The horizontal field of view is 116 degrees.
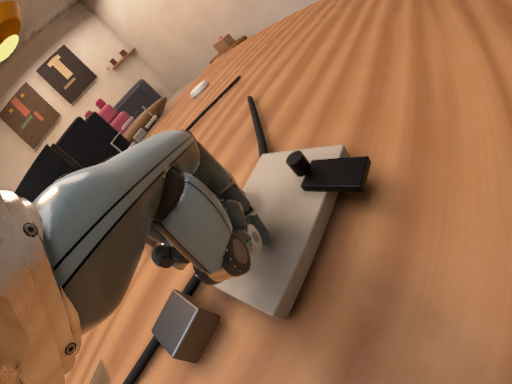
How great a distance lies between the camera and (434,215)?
0.486 feet

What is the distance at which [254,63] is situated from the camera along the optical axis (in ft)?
2.380

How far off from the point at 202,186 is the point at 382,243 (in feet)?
0.435

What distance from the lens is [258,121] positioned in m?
0.397

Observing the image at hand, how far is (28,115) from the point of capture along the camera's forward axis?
90.44 inches

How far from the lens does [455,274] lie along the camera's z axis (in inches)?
4.58

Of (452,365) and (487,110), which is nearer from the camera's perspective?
(452,365)

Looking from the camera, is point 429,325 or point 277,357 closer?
point 429,325

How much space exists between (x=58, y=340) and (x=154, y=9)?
11.698ft

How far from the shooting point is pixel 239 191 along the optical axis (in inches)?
7.96

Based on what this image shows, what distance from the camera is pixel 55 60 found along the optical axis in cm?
244.7

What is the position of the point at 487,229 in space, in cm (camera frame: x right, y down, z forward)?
(15.0, 2.4, 11.5)

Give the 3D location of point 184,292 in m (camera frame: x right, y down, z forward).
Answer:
(-0.077, 0.109, 0.252)

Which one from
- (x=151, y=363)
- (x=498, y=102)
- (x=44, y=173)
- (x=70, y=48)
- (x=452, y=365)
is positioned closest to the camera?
(x=452, y=365)

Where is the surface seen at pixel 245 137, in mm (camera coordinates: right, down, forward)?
(-17, -91, 415)

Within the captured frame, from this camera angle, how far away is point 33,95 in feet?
7.576

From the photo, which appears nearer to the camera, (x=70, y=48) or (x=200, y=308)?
(x=200, y=308)

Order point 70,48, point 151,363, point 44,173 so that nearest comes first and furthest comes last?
point 151,363
point 44,173
point 70,48

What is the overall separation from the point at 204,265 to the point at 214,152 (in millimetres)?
365

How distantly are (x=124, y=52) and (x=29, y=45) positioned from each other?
1580mm

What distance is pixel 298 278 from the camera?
0.178m

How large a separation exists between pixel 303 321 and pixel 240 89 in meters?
0.587

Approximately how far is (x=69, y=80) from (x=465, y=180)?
13.318 feet
